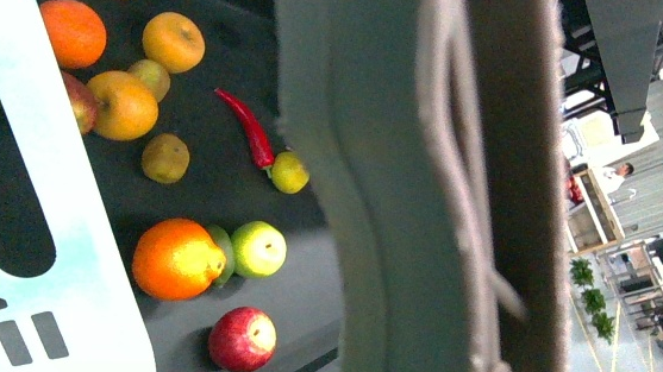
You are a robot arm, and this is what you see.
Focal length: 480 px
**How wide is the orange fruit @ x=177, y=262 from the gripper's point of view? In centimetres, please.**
about 9.1 cm

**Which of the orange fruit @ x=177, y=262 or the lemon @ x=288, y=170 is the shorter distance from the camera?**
the orange fruit

